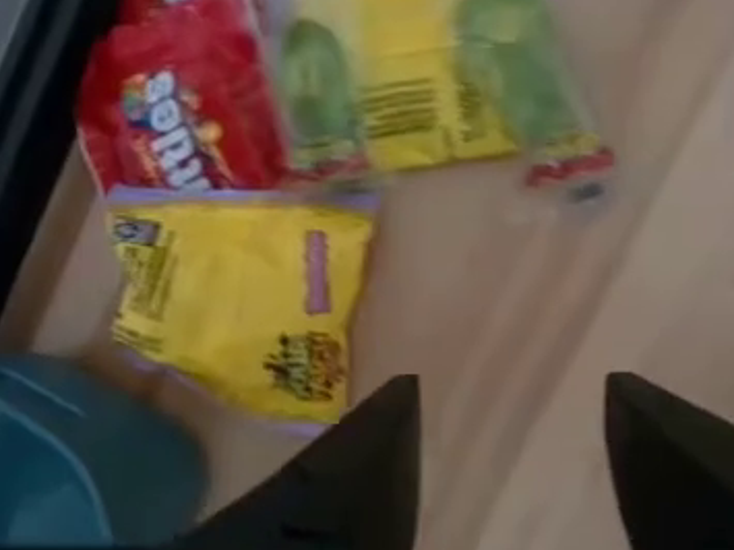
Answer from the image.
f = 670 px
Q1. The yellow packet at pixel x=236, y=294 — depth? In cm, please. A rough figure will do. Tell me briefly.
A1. I'd say 20 cm.

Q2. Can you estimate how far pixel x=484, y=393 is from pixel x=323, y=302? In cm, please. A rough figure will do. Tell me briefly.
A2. approx 5 cm

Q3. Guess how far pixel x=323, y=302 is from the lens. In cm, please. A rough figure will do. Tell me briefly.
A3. Its depth is about 20 cm.

